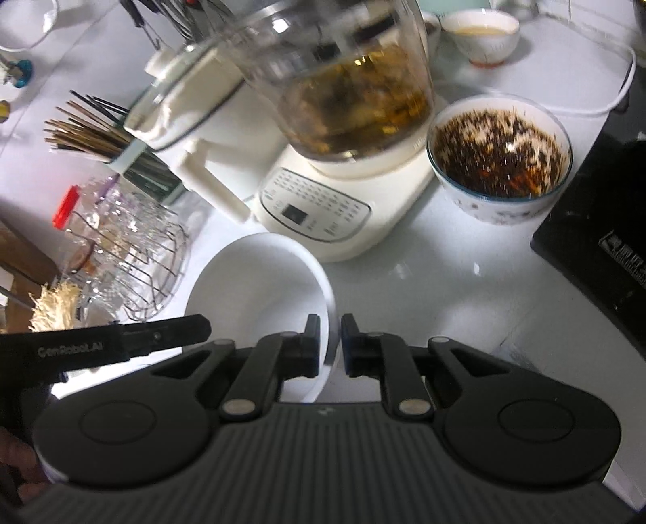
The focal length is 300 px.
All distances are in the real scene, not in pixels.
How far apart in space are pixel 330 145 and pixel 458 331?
0.592ft

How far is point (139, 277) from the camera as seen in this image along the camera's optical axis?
0.345 m

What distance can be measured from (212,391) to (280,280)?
12.0 cm

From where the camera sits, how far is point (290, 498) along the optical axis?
33mm

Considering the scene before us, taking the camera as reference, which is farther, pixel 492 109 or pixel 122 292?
pixel 122 292

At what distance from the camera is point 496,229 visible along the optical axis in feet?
0.748

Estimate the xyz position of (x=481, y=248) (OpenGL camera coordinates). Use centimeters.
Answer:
(12.9, 0.1, -22.8)

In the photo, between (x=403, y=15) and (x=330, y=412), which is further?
(x=403, y=15)

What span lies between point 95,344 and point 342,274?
0.692 ft

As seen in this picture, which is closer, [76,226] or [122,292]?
[122,292]

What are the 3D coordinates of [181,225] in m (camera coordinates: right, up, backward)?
(-0.223, 0.037, -0.420)

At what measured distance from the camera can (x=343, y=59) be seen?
0.548 ft

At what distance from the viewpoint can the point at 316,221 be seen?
0.876ft

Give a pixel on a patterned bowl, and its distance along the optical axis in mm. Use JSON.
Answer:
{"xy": [501, 161], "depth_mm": 236}

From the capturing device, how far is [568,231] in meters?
0.186

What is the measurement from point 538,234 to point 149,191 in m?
0.552

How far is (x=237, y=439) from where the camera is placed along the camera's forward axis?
45 mm

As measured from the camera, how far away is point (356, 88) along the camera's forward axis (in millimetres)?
188
